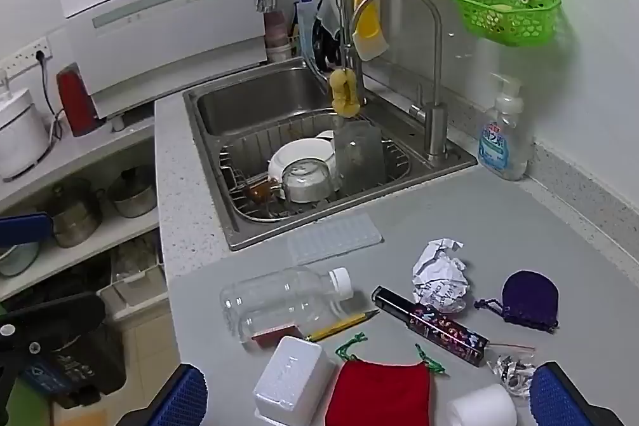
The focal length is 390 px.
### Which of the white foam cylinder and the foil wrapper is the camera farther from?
The foil wrapper.

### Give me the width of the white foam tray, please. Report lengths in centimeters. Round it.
6 centimeters.

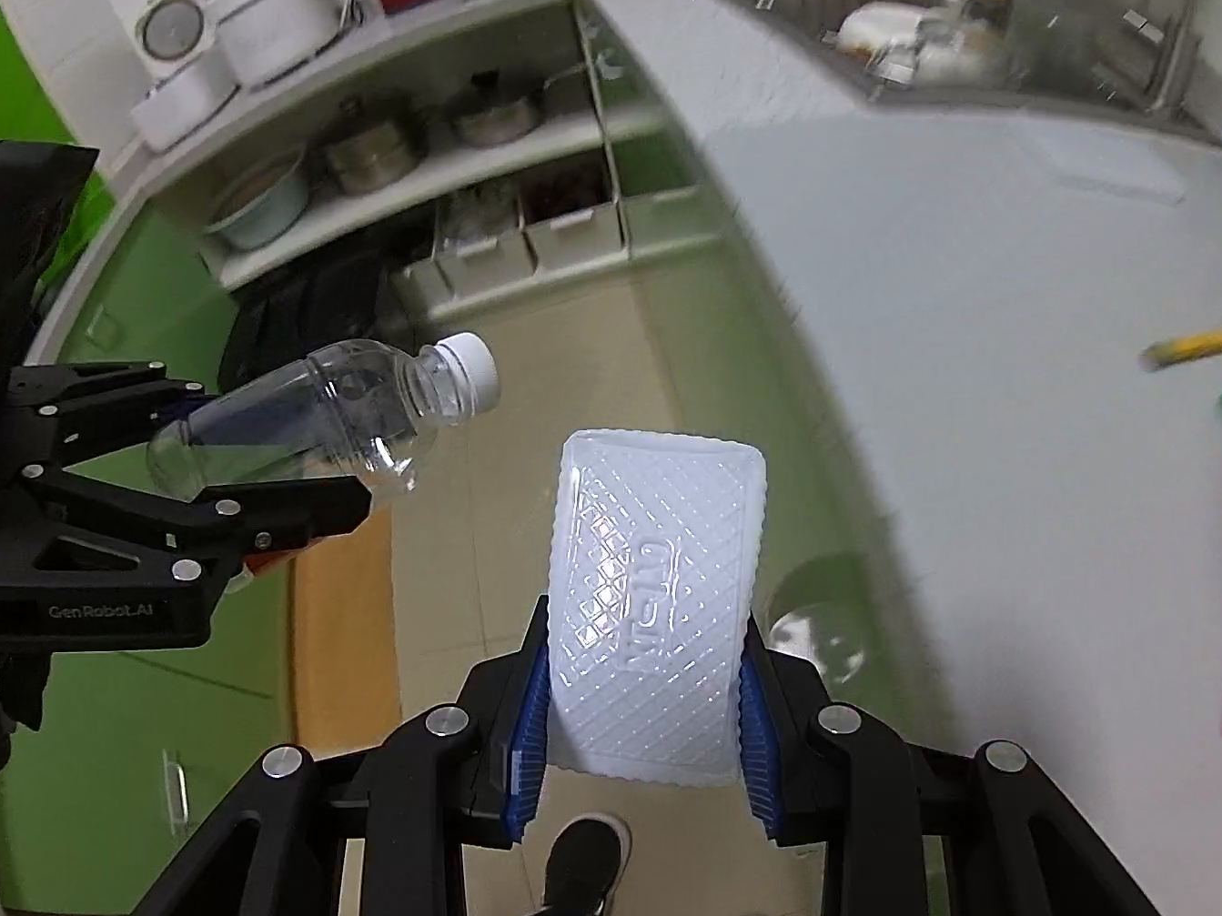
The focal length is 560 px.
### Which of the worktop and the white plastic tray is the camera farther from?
The worktop.

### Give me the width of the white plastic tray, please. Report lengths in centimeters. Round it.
4 centimeters.

